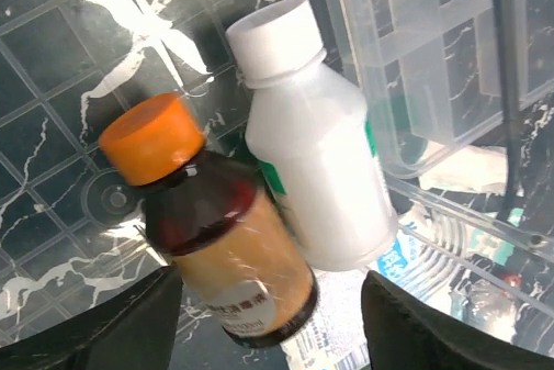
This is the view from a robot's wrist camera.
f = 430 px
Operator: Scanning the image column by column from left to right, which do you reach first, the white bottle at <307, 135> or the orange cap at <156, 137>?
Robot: the orange cap
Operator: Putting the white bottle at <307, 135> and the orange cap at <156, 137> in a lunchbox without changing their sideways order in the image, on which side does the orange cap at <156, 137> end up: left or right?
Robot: left
